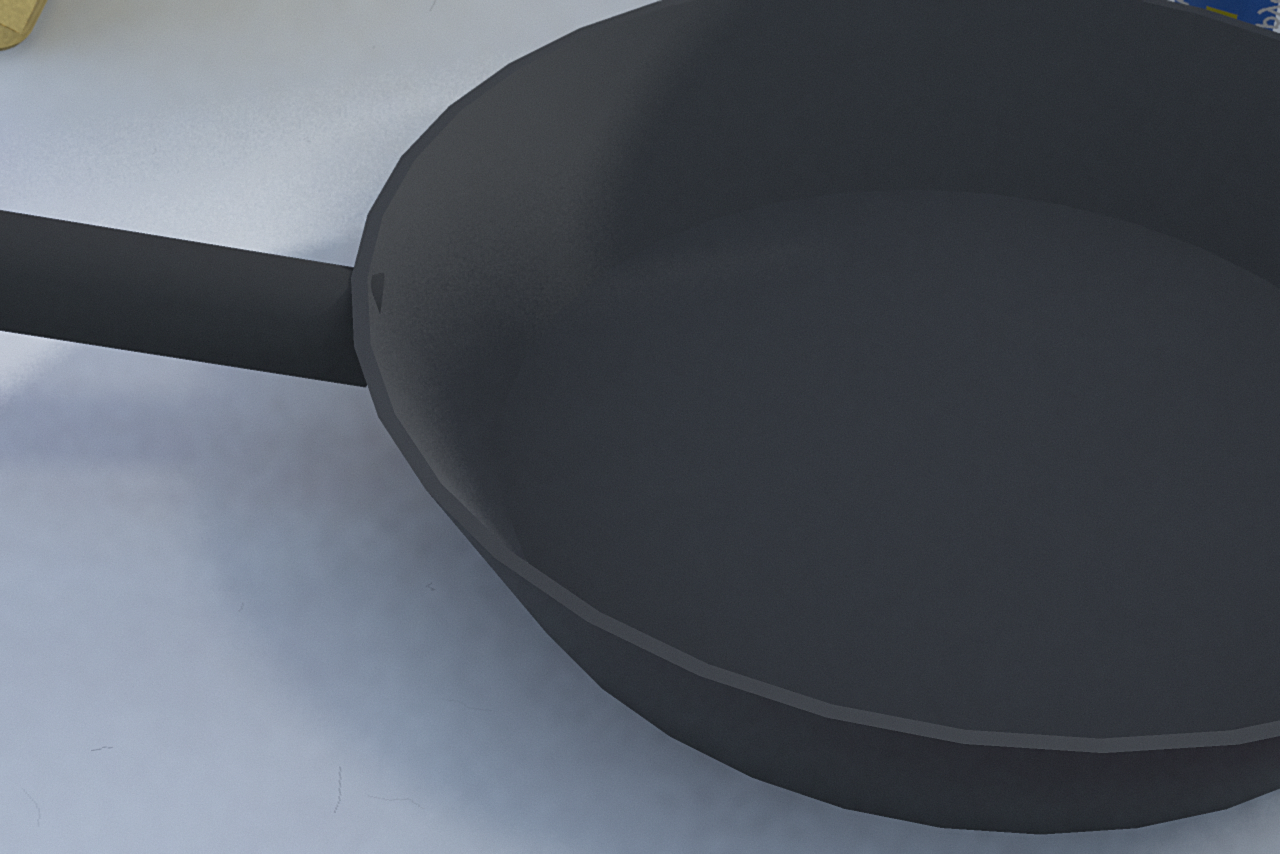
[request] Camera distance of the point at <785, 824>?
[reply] 428 millimetres
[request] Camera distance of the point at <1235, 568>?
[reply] 476 millimetres
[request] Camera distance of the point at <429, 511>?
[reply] 488 millimetres
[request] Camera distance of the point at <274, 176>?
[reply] 576 millimetres
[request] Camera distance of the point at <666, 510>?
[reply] 484 millimetres
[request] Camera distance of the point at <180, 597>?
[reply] 467 millimetres
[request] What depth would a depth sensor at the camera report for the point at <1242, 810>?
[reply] 434 millimetres
